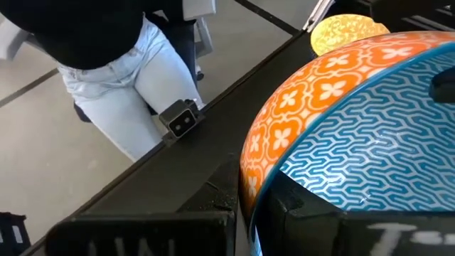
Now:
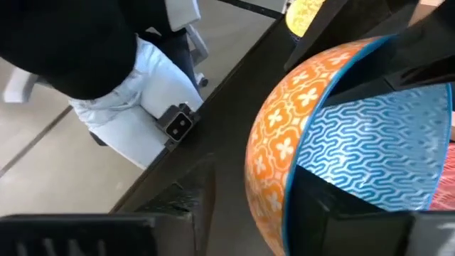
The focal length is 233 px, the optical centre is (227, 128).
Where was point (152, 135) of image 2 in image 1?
[142, 122]
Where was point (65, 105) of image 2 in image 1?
[49, 69]
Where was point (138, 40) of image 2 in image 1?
[145, 19]
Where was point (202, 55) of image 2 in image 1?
[207, 49]
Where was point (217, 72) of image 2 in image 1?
[216, 69]
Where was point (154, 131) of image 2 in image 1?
[146, 119]
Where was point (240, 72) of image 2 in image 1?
[252, 79]
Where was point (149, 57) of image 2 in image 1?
[152, 39]
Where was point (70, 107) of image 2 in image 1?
[54, 73]
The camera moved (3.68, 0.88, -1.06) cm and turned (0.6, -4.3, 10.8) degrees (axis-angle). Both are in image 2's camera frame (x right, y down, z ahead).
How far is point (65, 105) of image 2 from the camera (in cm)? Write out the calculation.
Match in image 1: (49, 69)
Lens distortion: small
With the camera's turn undone = (49, 69) rotated by (-0.6, 4.3, -10.8) degrees = (68, 106)
Parallax in x = 68 - 65 = 3 px, too small to triangulate
Depth ≈ 183.7 cm
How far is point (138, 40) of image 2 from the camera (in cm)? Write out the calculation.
Match in image 1: (145, 19)
Lens distortion: small
With the camera's turn undone = (145, 19) rotated by (-0.6, 4.3, -10.8) degrees = (146, 40)
Parallax in x = 146 - 138 = 8 px, too small to triangulate
Depth ≈ 85.7 cm
